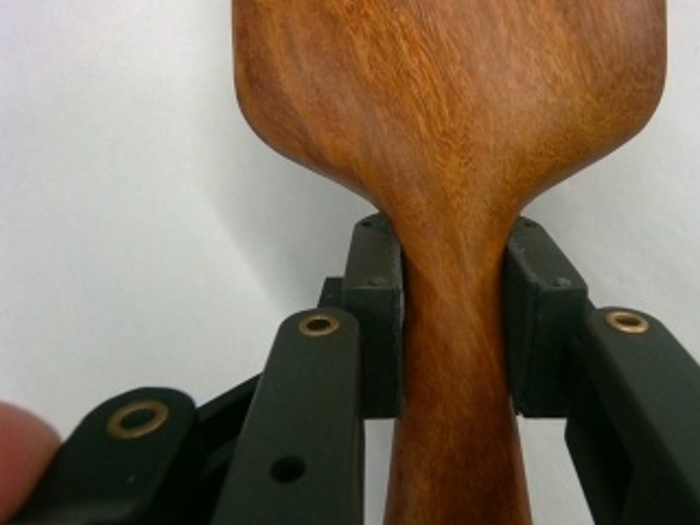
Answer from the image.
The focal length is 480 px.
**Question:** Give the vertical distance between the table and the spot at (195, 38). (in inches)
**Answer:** 0.0 in

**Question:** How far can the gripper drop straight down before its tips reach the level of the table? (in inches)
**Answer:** 1.0 in

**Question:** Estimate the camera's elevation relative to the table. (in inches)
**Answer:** 5.1 in

